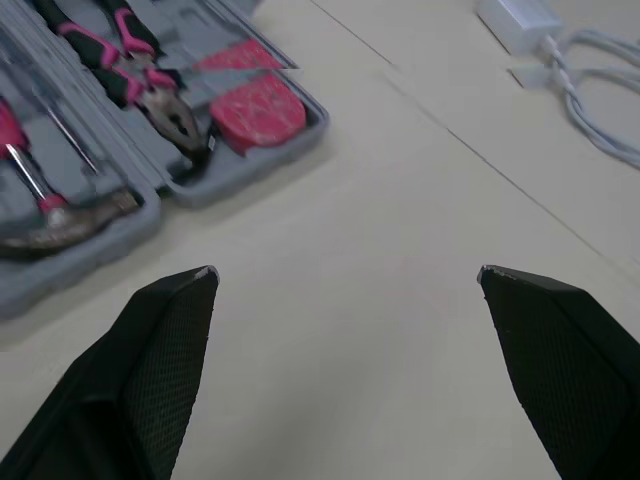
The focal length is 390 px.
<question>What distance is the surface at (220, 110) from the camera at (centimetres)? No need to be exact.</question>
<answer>approximately 25 centimeters</answer>
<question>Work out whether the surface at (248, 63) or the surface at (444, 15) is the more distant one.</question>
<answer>the surface at (444, 15)</answer>
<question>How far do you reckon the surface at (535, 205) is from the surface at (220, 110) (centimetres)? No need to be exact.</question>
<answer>approximately 24 centimeters</answer>
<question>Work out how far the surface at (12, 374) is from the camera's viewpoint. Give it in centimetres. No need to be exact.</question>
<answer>approximately 18 centimeters</answer>
